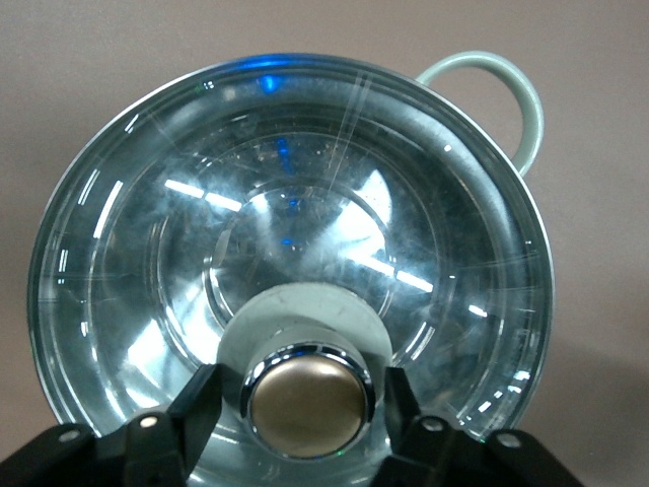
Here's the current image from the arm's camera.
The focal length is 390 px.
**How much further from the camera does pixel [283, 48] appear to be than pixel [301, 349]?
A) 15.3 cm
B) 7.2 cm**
A

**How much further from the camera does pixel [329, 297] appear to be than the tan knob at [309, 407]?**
2.1 cm

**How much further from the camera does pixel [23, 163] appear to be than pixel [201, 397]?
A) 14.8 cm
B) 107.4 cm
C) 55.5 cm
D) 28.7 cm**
A

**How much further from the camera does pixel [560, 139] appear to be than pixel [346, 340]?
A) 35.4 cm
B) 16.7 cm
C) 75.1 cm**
B

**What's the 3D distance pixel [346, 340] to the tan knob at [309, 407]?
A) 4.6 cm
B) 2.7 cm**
B

